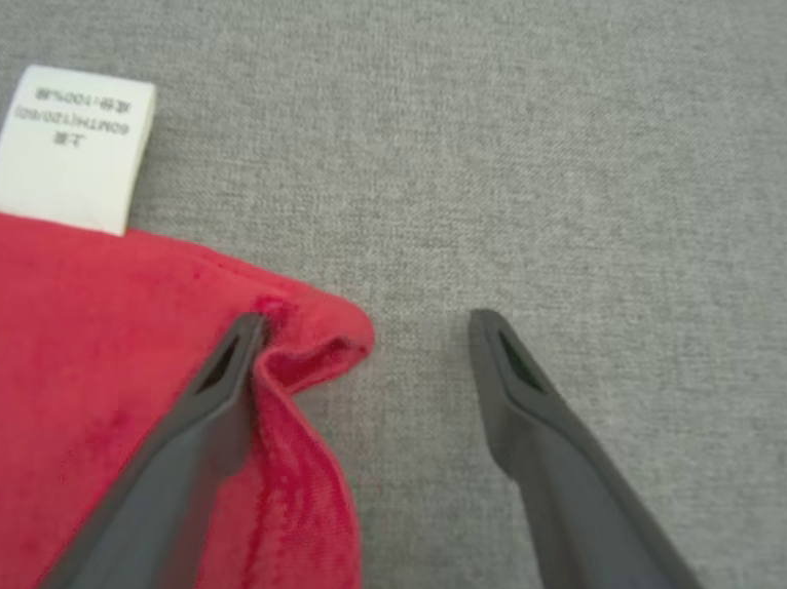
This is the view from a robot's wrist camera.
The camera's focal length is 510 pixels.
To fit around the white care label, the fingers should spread 2.8 cm.
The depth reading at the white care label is 9.9 cm.
